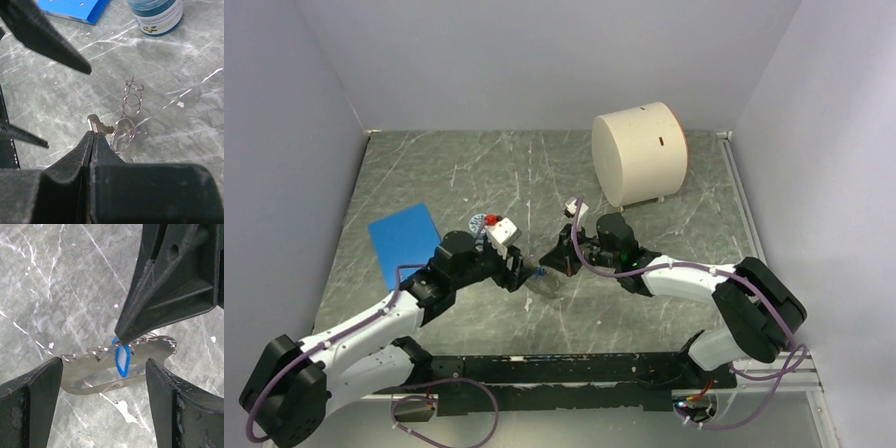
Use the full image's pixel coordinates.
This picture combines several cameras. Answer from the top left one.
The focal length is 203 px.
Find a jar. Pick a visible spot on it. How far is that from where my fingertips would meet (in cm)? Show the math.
Where the fingertips would meet: pixel (95, 136), depth ~ 14.9 cm
Jar: pixel (156, 16), depth ~ 25.0 cm
Ahead = object depth - fingertip depth = 25.0 - 14.9 = 10.1 cm
Right of the fingertips ~ 7.2 cm
Down from the fingertips ~ -13.6 cm
Distance = sqrt(ahead**2 + right**2 + down**2) = sqrt(10.1**2 + 7.2**2 + (-13.6)**2) = 18.4 cm
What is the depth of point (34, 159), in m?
0.317
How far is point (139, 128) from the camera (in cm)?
25.5
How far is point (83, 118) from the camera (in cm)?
29.9
